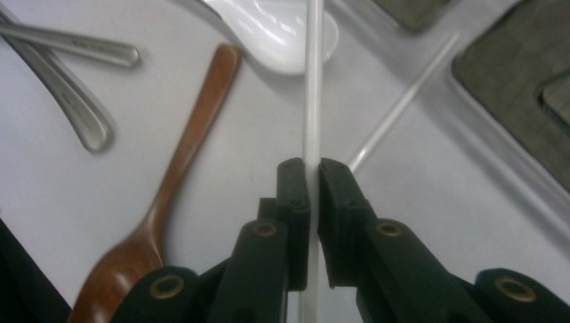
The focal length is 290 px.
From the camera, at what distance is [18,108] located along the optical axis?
173mm

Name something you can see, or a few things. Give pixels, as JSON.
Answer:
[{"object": "white chopstick", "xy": [312, 81]}]

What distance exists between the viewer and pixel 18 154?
16.9 centimetres

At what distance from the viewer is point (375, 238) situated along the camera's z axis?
2.58 inches

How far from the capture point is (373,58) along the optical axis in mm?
171

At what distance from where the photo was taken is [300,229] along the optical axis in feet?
0.24

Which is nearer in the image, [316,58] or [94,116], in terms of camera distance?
[316,58]

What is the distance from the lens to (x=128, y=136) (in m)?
0.17

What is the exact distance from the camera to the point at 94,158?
168 millimetres

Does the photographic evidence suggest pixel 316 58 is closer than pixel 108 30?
Yes

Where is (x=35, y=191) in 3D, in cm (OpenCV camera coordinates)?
(-14.2, 1.7, 16.6)

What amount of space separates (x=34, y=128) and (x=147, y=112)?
2.66 inches

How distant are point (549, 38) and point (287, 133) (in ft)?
0.39

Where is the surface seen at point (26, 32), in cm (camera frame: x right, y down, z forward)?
(-15.2, -7.6, 17.1)

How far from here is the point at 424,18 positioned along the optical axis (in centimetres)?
15.8

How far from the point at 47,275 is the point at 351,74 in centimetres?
20.4

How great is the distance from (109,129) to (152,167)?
0.109 ft

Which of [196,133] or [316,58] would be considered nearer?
[316,58]
